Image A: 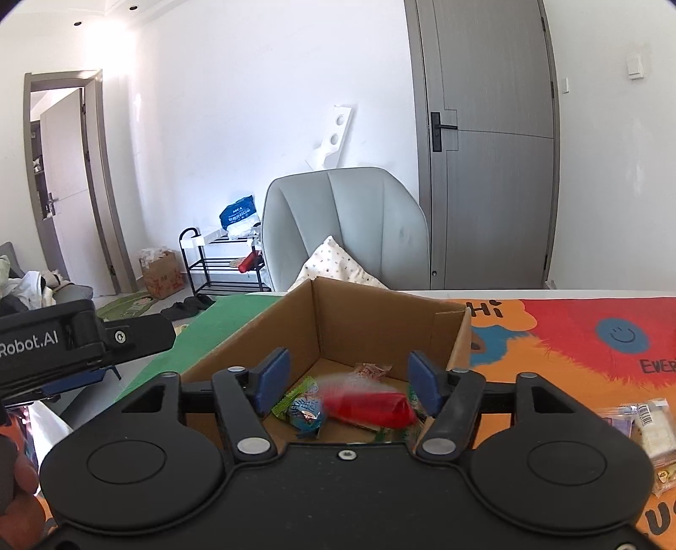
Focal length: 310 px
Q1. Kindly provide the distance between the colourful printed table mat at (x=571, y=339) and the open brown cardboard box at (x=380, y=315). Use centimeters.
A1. Approx. 26.2 centimetres.

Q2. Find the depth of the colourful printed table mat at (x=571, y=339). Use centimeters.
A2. Approx. 32.3 centimetres.

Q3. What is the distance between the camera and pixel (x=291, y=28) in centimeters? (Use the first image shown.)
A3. Approx. 144.7 centimetres.

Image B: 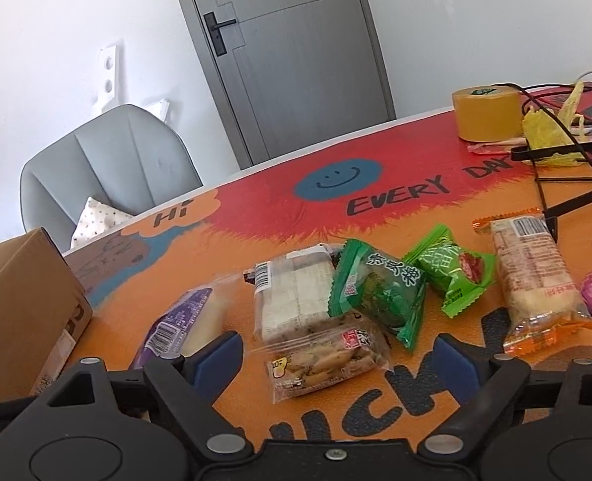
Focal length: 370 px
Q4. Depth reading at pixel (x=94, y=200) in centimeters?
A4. Approx. 81.4 centimetres.

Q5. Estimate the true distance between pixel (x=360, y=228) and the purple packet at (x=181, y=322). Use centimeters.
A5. Approx. 16.1 centimetres.

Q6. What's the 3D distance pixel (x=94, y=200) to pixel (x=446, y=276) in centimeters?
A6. Approx. 86.2 centimetres.

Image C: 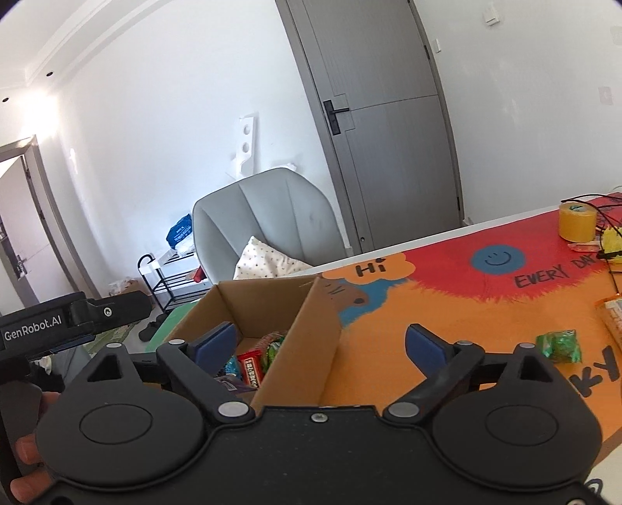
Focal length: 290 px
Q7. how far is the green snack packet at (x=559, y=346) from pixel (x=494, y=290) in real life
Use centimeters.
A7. Approx. 15.2 centimetres.

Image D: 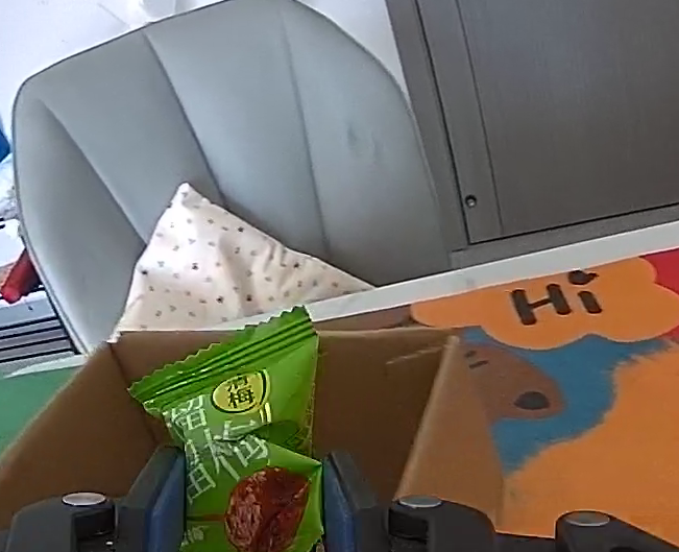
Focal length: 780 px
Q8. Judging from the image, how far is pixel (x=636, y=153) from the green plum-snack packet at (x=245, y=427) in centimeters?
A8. Approx. 194.5 centimetres.

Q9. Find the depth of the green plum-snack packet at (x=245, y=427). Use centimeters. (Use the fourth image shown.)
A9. Approx. 13.8 centimetres.

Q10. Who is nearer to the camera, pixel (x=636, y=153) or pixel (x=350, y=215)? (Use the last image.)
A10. Pixel (x=350, y=215).

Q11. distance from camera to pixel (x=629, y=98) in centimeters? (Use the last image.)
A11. Approx. 181.8 centimetres.

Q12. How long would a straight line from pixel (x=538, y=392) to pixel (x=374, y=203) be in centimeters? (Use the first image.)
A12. Approx. 84.3 centimetres.

